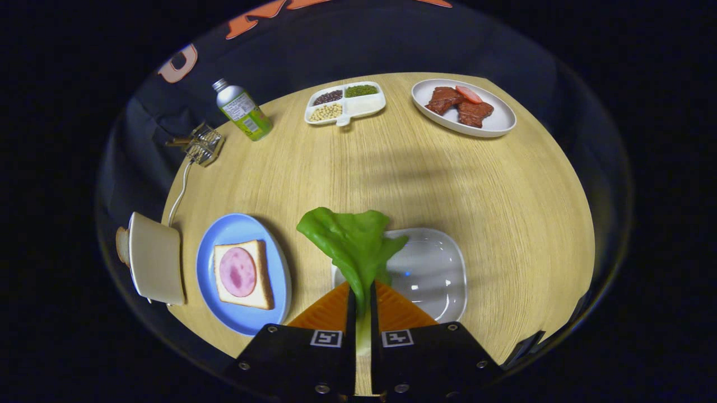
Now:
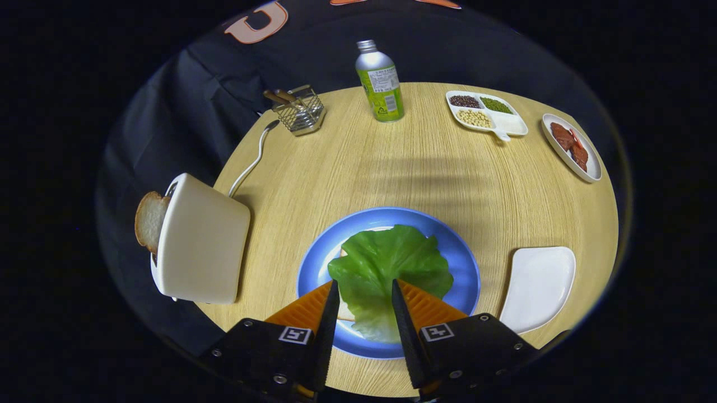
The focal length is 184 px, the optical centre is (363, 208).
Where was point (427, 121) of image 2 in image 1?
[285, 129]
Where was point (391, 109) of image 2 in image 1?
[254, 130]
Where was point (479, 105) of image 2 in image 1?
[341, 96]
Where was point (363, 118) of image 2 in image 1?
[244, 141]
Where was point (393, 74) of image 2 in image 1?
[243, 101]
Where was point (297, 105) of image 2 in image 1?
[197, 142]
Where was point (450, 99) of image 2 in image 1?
[314, 100]
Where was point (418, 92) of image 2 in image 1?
[295, 101]
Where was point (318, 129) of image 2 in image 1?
[216, 158]
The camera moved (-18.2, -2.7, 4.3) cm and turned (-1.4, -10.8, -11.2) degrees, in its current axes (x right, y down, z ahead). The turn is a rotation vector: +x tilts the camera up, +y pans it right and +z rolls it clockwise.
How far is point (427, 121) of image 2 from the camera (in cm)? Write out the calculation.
Same point in image 1: (285, 129)
Lens distortion: too large to triangulate
Depth by eye ≈ 30.2 cm
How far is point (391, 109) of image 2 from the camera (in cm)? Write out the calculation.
Same point in image 1: (254, 130)
Lens distortion: too large to triangulate
Depth by eye ≈ 28.8 cm
